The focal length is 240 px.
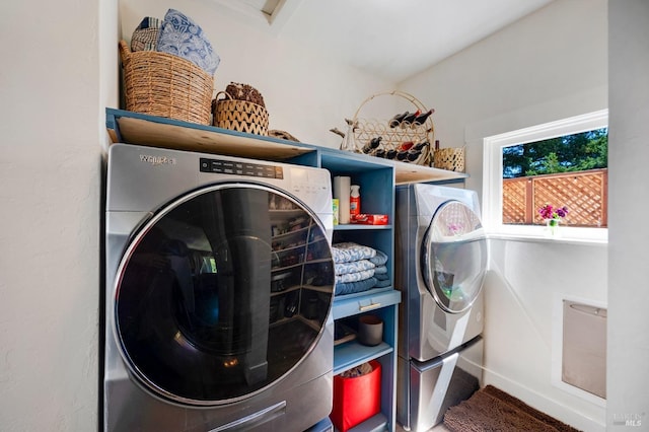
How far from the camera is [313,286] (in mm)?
943

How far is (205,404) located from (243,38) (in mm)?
1924

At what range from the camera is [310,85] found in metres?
1.86

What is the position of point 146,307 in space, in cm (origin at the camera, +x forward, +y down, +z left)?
(63, 24, 47)

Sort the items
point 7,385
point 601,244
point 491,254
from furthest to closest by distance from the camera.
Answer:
point 491,254 > point 601,244 > point 7,385

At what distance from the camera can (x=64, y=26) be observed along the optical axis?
613mm

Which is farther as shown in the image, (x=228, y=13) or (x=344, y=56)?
(x=344, y=56)

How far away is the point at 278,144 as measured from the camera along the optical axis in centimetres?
102

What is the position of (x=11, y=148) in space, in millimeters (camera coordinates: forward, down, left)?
(571, -161, 748)

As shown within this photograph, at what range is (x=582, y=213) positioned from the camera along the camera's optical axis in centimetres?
153

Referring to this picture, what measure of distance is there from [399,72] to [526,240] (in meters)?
1.74

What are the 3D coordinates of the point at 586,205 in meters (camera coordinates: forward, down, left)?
(1.51, -0.07, -1.66)

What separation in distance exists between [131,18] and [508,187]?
8.62 feet

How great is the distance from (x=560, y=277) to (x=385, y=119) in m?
1.78

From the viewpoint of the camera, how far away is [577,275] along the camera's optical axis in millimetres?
1441

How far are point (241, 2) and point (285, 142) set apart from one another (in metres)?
1.15

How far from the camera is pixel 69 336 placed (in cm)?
62

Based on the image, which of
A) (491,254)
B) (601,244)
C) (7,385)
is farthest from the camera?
(491,254)

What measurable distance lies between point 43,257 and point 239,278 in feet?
1.55

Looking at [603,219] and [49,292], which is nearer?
[49,292]

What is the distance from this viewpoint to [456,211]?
4.99ft

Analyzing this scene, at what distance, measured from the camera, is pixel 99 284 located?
0.66 metres

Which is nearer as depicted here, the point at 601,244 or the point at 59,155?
the point at 59,155
